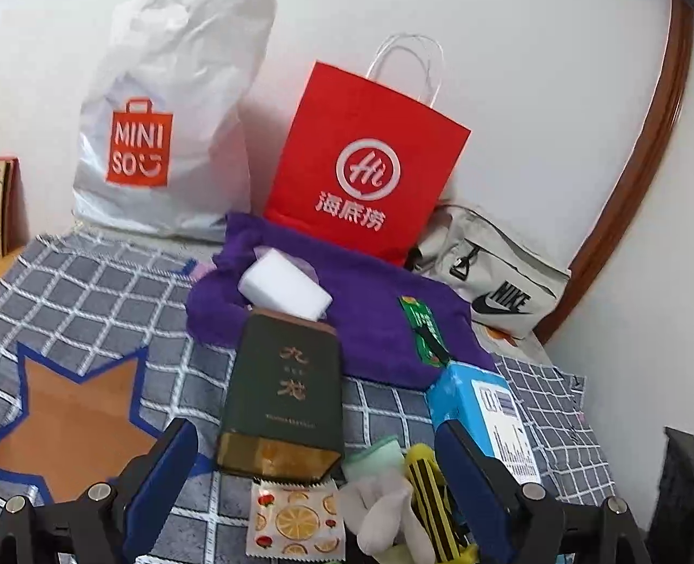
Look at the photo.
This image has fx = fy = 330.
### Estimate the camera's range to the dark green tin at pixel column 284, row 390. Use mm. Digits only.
204

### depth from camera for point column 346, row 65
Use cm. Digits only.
45.0

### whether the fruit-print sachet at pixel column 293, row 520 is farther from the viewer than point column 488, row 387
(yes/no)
no

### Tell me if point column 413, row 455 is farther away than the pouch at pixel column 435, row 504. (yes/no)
yes

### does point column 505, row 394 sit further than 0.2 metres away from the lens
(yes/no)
yes

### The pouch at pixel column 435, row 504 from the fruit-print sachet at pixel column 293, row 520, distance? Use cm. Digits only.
9.7

